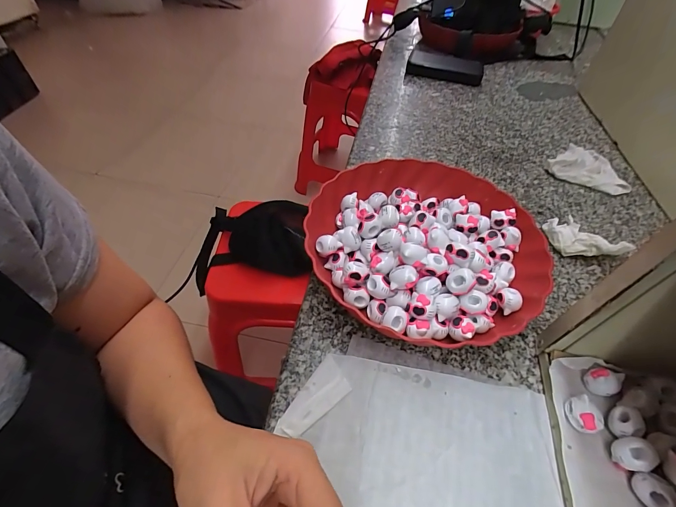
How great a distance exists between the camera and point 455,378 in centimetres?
29.0

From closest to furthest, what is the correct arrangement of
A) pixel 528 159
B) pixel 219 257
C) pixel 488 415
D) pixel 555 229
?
1. pixel 488 415
2. pixel 555 229
3. pixel 528 159
4. pixel 219 257

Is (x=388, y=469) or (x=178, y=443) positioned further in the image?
(x=388, y=469)

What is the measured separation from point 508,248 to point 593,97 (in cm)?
58.8

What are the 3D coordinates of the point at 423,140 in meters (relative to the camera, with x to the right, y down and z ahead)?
(0.145, -0.192, 0.566)

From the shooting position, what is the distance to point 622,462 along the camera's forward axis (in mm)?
235

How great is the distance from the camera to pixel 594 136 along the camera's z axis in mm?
623

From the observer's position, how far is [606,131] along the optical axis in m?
0.640

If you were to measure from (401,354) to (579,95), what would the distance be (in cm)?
78.9

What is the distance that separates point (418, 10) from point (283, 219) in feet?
2.292

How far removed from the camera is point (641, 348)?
26.2 cm

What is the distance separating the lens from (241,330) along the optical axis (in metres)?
0.681

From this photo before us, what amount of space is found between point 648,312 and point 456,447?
168 millimetres

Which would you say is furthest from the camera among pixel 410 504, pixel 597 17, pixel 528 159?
pixel 597 17

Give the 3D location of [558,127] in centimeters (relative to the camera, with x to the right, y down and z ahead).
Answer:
(41.9, -24.0, 63.5)

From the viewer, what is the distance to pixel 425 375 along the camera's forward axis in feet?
0.951

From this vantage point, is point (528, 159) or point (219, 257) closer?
point (528, 159)

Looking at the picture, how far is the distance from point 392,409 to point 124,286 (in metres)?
0.264

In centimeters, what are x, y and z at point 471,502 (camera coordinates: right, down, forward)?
(9.5, 17.7, 23.7)

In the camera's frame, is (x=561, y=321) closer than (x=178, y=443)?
No

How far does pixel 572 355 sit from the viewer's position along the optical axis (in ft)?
0.948

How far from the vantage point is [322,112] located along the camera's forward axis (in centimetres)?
146.5

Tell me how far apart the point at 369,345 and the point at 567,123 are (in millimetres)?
635
